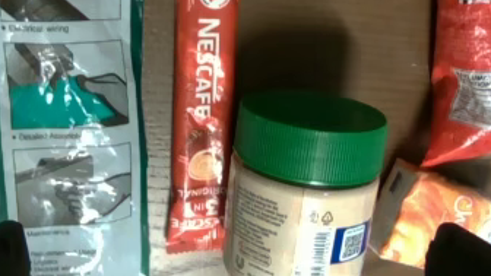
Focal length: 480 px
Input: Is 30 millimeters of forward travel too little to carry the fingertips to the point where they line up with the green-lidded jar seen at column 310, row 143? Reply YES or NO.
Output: YES
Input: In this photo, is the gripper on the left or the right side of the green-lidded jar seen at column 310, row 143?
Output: left
